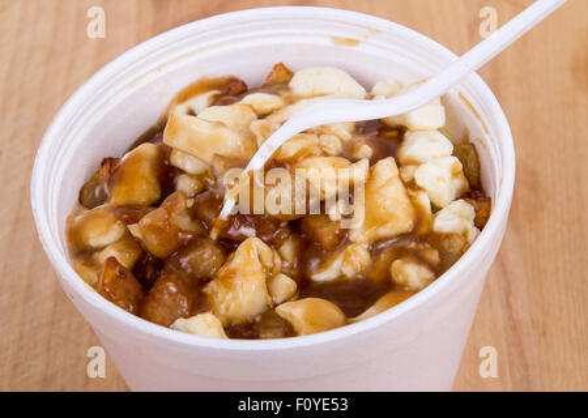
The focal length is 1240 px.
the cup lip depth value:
0.27 m
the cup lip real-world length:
0.11 m
